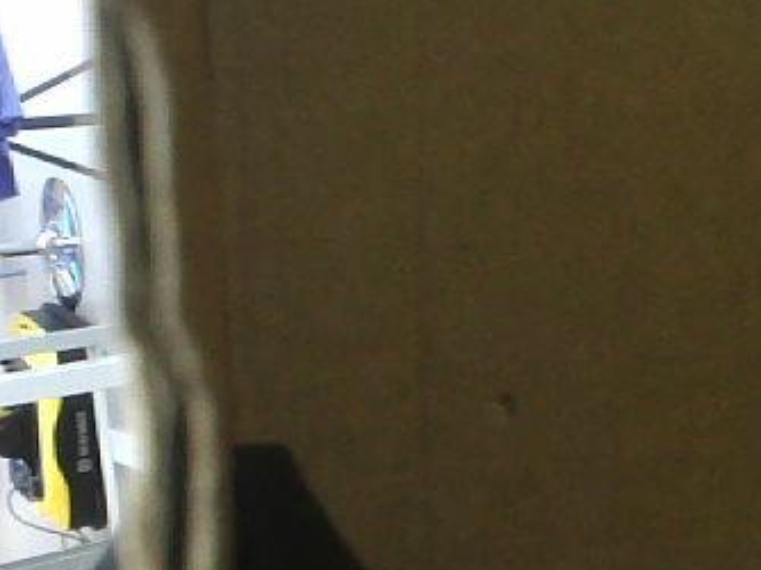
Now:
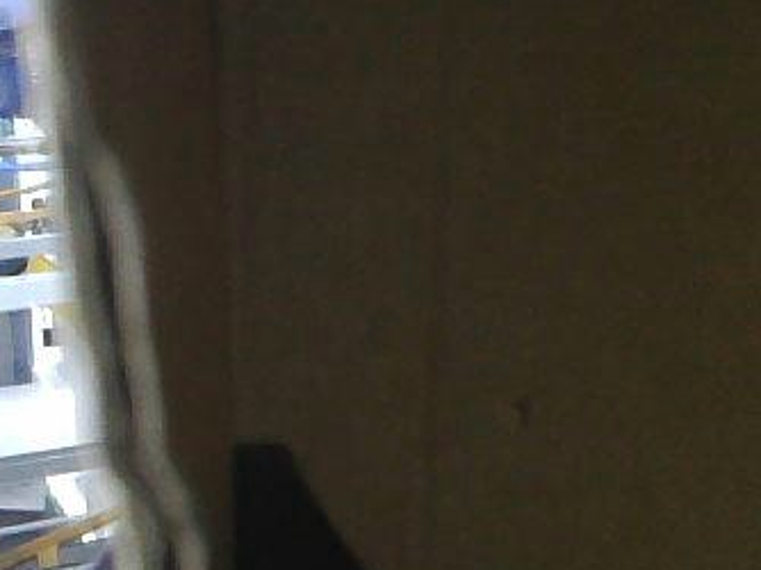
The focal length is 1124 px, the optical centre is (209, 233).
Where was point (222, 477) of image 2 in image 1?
on the gripper
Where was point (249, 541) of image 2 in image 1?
on the gripper
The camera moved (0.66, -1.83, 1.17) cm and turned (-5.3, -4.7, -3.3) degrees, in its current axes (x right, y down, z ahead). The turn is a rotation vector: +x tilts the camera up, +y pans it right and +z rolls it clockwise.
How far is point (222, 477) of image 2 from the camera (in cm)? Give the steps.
In image 1: it moves with the camera, so can't triangulate
Estimated depth ≈ 10.6 cm
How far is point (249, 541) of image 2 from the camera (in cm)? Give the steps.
In image 1: it moves with the camera, so can't triangulate
Estimated depth ≈ 9.6 cm
